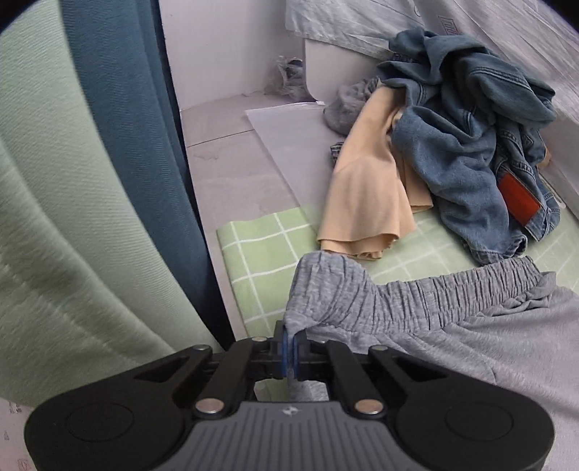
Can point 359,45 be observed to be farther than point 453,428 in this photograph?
Yes

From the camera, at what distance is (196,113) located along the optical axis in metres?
0.41

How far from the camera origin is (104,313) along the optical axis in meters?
0.09

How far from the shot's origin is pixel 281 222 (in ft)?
0.91

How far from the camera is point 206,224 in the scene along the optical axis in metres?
0.27

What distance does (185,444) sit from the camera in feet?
0.15

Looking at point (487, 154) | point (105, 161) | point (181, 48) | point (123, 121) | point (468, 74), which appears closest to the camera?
point (105, 161)

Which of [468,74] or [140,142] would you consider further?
[468,74]

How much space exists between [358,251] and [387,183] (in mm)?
69

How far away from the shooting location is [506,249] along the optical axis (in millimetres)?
253

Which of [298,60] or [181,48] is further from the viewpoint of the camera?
[298,60]

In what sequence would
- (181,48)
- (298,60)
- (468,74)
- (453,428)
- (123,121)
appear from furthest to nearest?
(298,60)
(181,48)
(468,74)
(123,121)
(453,428)

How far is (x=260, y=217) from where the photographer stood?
0.28m

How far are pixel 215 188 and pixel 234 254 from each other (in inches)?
4.11

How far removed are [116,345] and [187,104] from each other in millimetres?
482

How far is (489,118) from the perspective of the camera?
247mm

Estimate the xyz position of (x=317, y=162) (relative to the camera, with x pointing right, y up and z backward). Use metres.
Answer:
(0.033, 0.131, -0.324)

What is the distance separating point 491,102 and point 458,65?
6.2 cm

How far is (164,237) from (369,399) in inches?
6.55

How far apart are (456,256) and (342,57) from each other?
372 mm

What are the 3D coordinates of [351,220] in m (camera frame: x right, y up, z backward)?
(0.056, 0.043, -0.244)

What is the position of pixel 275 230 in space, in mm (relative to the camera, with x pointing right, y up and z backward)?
(-15, 36, -271)

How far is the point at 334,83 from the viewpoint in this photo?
39.4 centimetres
